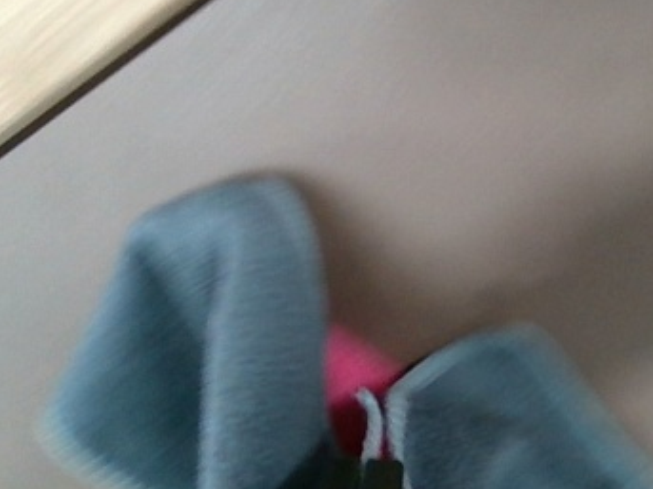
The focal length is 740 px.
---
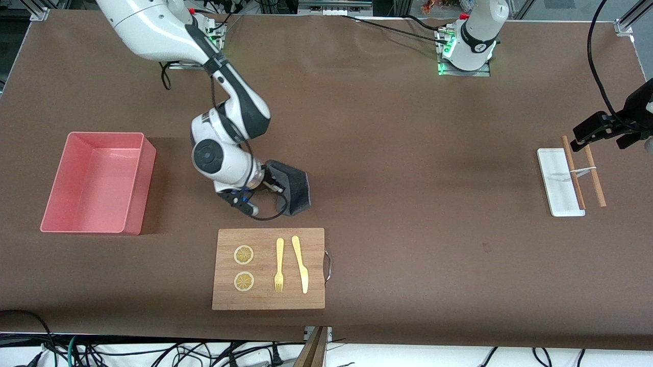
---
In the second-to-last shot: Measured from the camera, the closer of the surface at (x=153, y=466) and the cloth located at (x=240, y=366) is the cloth located at (x=240, y=366).
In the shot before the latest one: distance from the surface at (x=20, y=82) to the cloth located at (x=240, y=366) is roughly 4.0 in
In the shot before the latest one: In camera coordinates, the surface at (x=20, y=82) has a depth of 8.2 in.
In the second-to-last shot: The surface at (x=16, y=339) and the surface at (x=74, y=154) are 2.8 in apart.
